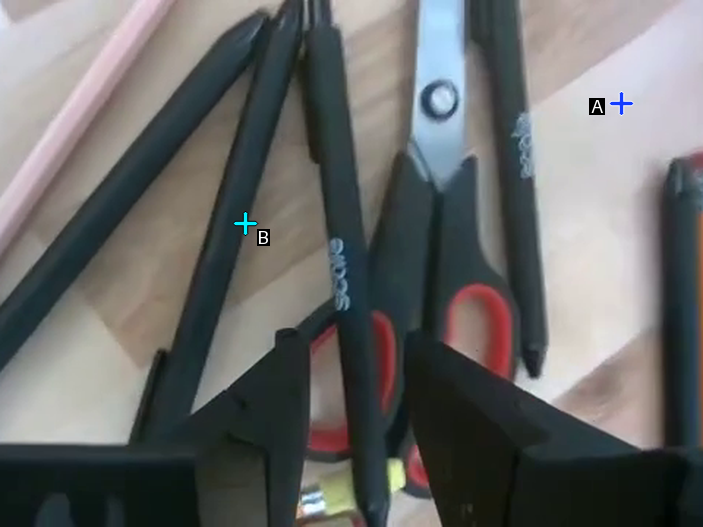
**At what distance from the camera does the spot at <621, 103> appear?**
0.164 m

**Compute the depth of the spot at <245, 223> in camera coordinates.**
0.126 m

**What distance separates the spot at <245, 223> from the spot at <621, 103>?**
0.131 m

